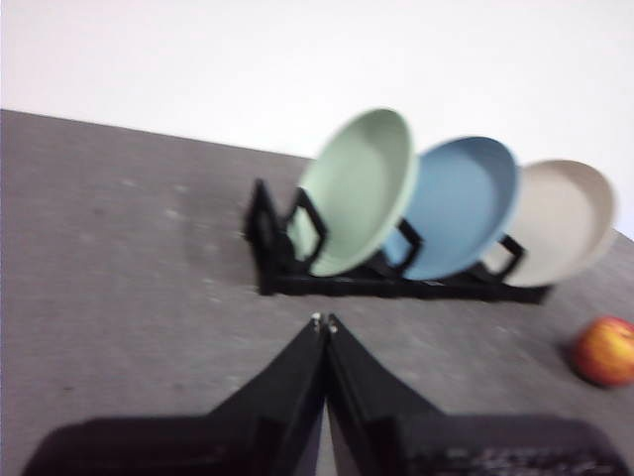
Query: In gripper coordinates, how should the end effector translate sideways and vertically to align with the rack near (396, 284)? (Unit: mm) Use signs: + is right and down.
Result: [85, 163]
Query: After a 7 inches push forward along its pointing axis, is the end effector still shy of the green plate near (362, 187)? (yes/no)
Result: Yes.
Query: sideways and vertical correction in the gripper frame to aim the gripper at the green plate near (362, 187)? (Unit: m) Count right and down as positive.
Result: [0.044, 0.055]
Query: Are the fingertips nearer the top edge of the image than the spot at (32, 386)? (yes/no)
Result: Yes.
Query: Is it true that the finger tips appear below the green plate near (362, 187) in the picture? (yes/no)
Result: Yes.
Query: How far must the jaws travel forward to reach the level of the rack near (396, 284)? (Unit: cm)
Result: 36.0
